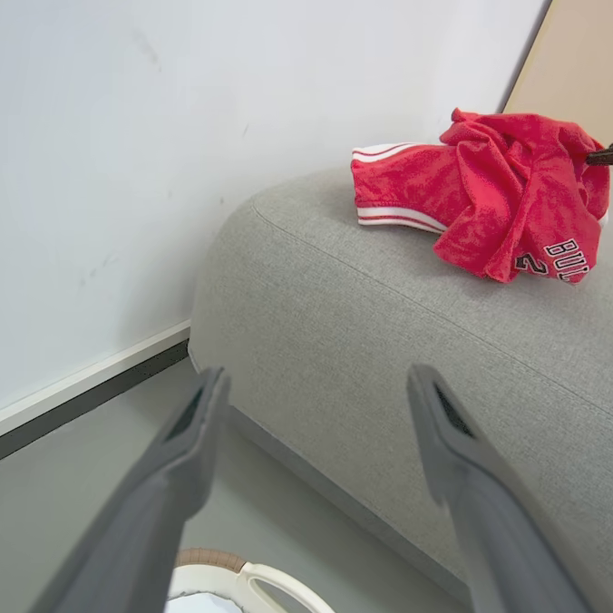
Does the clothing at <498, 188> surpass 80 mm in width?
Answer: Yes
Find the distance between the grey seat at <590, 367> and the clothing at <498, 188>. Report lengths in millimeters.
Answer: 168 mm
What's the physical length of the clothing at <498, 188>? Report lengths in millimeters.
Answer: 234 mm
